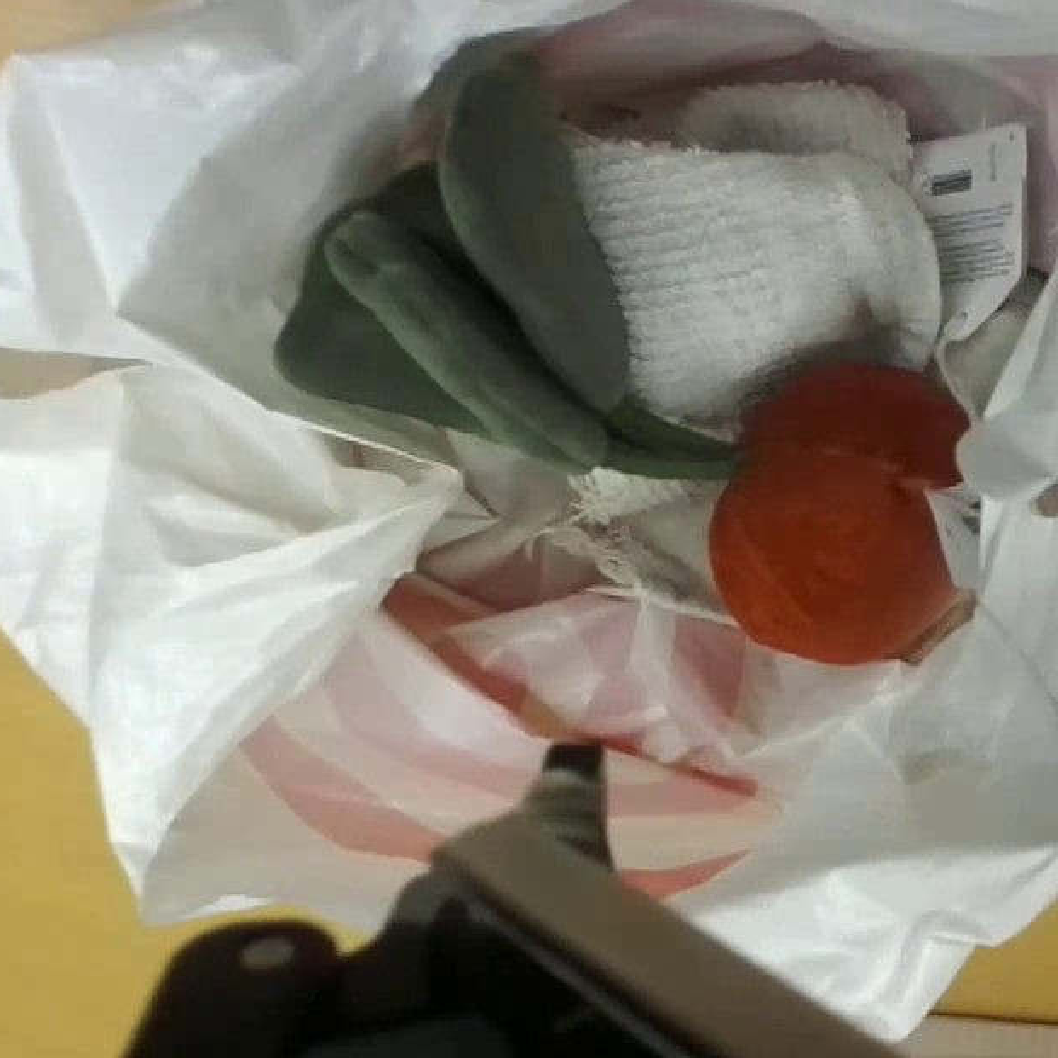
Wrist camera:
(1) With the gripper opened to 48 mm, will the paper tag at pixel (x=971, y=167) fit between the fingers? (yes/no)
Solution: yes
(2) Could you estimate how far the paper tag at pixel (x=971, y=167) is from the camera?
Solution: 30.3 cm
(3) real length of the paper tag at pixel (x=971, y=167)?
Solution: 4.7 cm
